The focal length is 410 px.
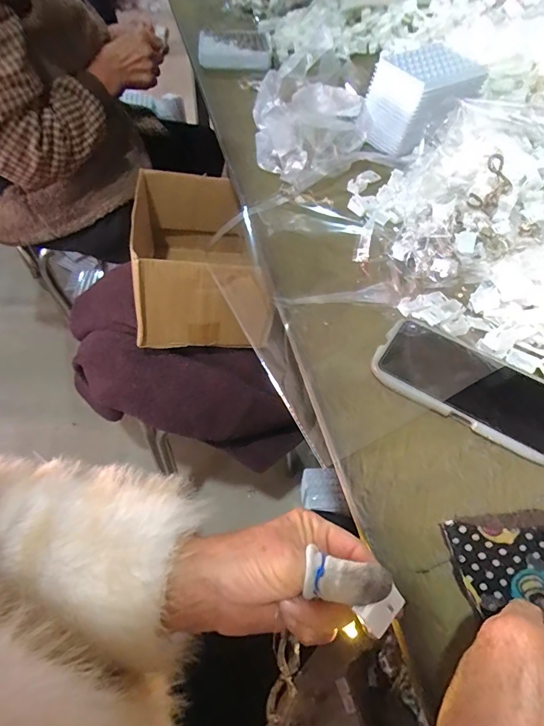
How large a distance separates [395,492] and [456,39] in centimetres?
85.6

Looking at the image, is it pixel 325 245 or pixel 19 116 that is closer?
pixel 325 245

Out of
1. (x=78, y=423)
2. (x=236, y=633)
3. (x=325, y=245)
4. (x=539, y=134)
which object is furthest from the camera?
(x=78, y=423)

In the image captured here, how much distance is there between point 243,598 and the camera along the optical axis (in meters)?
0.253

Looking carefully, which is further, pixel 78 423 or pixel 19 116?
pixel 78 423

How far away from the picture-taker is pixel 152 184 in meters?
0.672

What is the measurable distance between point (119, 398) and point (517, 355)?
1.679ft

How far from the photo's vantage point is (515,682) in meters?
0.198

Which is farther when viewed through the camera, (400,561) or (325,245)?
(325,245)

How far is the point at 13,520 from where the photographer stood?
0.276m

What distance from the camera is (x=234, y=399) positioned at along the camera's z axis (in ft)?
2.015

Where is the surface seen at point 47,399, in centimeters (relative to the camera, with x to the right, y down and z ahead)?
(-60.6, 9.9, 111.6)

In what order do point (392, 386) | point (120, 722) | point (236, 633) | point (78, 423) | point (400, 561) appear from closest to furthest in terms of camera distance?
1. point (120, 722)
2. point (236, 633)
3. point (400, 561)
4. point (392, 386)
5. point (78, 423)

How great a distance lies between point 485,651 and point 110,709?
202mm

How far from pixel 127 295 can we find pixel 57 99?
313 mm

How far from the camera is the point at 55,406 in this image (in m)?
1.126

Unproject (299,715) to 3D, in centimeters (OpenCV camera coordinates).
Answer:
(5.4, 67.8, 79.6)

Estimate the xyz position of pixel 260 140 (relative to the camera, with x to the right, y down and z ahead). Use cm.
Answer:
(-1.7, -32.0, 59.4)

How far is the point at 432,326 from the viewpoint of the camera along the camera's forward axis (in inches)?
16.16

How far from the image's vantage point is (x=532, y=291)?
1.371 ft

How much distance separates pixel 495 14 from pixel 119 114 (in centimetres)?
69.3

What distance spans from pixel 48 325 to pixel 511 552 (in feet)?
4.372

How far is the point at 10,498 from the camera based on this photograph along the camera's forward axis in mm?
289
